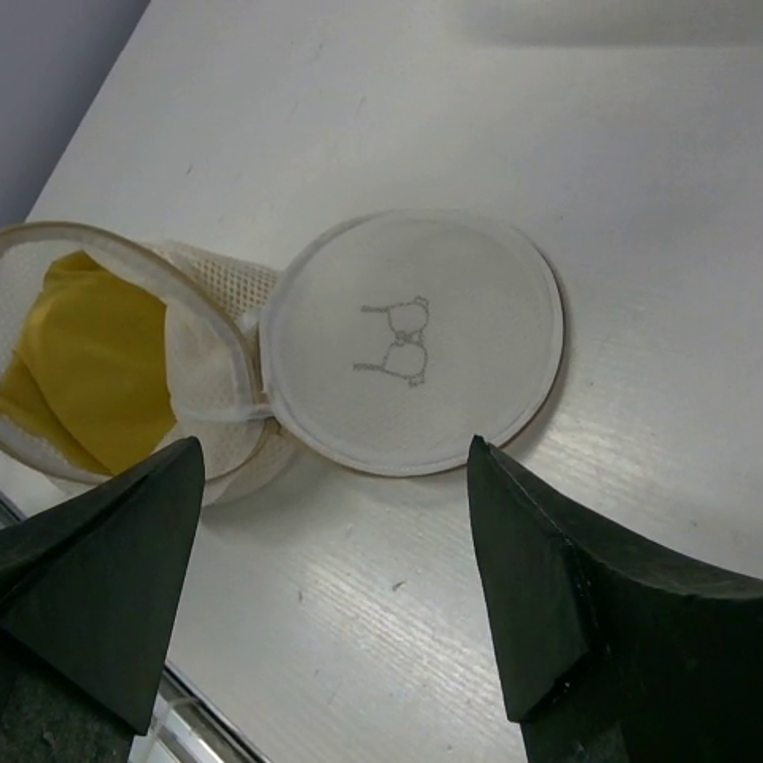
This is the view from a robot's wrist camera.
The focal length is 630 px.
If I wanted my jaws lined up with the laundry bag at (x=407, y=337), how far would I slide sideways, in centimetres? Approximately 3.3cm right.
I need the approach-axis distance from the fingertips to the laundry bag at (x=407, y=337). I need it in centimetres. Roughly 15.5cm ahead of the tips.
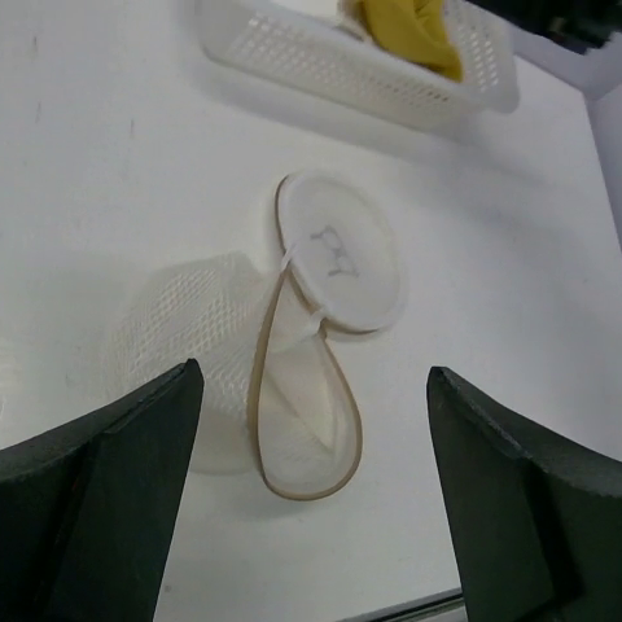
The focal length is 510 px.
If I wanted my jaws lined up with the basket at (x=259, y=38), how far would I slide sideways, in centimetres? Approximately 5.9cm left.
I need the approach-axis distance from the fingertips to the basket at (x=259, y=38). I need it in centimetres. Roughly 35.5cm ahead of the tips.
